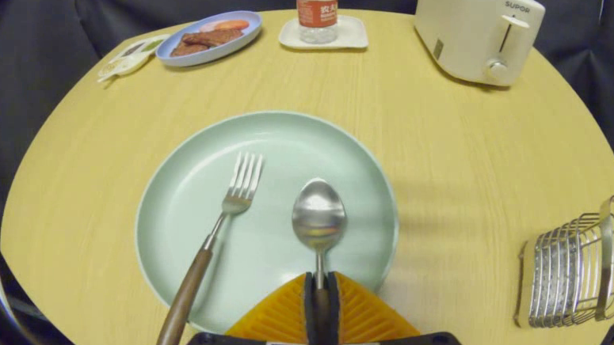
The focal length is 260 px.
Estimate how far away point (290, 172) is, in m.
0.225
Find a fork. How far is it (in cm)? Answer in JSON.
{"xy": [242, 186], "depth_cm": 21.7}
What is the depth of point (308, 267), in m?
0.176
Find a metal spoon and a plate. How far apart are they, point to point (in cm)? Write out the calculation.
Metal spoon: pixel (320, 214), depth ≈ 18.3 cm
Plate: pixel (207, 55), depth ≈ 33.1 cm
Difference in the image plane ≈ 29.7 cm
Depth difference = 33.1 - 18.3 = 14.8 cm
Total distance = sqrt(difference in the image plane^2 + depth difference^2) = sqrt(29.7^2 + 14.8^2) = 33.2 cm
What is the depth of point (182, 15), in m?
0.543
